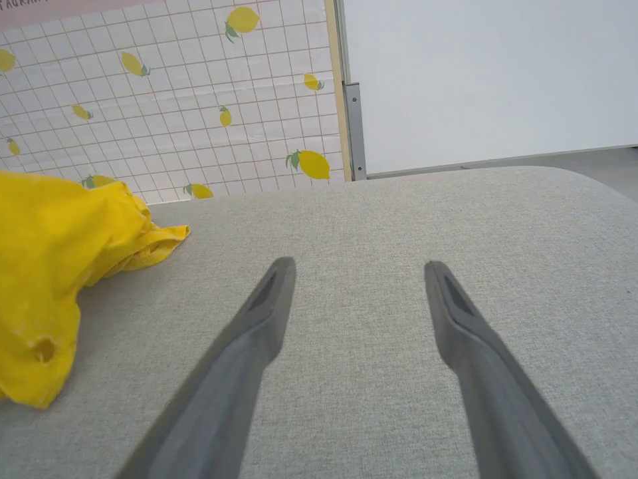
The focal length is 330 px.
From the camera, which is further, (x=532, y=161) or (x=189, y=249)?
(x=532, y=161)

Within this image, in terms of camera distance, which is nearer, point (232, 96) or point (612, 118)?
point (232, 96)

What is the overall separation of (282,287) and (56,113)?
107.2 cm

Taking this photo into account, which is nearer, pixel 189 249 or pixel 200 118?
pixel 189 249

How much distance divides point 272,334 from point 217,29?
870 millimetres

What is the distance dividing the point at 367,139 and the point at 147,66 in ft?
2.107

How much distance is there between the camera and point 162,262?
1.043ft

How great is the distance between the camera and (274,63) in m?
0.795

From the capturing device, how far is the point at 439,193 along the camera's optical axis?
1.223ft

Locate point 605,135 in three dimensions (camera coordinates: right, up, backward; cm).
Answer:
(100.5, 36.7, -104.4)

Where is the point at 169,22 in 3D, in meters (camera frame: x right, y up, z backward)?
(-0.337, 0.490, -0.753)

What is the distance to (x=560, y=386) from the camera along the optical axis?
17.2 centimetres

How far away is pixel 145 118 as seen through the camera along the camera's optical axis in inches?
34.49

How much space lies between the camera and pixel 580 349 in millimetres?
187

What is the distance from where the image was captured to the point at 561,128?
3.409ft

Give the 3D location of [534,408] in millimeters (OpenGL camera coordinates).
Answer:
(40, -31, -57)

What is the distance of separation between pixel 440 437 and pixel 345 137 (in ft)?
2.693

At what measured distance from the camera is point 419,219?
0.326 m

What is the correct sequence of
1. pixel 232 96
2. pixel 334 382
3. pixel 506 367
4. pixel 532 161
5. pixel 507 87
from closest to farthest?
1. pixel 506 367
2. pixel 334 382
3. pixel 232 96
4. pixel 507 87
5. pixel 532 161

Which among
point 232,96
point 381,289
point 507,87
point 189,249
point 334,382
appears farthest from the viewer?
point 507,87

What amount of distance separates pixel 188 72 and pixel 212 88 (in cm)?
6.2

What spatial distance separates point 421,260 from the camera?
271 mm

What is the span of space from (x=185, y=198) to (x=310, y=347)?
2.958 ft
